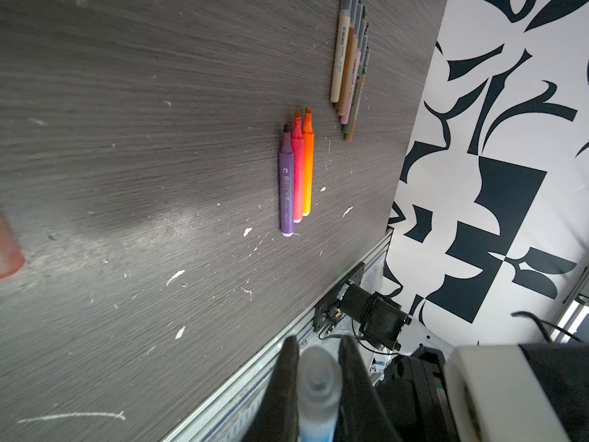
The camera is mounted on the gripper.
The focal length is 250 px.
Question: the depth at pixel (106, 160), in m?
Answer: 0.151m.

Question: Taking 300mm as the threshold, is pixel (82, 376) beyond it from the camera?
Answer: No.

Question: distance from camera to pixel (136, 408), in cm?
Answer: 23.1cm.

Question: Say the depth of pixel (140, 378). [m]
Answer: 0.223m.

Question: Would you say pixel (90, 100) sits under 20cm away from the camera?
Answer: Yes.

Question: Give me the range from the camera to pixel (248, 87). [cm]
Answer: 20.2cm.

